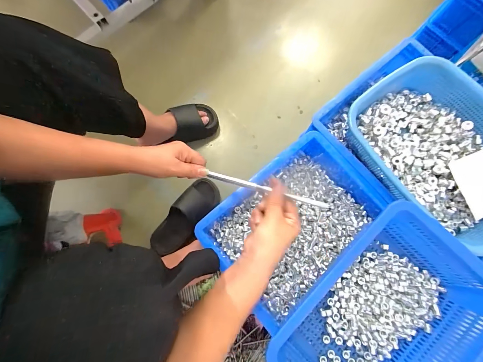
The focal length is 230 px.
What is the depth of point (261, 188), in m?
0.363
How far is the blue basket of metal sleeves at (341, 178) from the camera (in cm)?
45.8
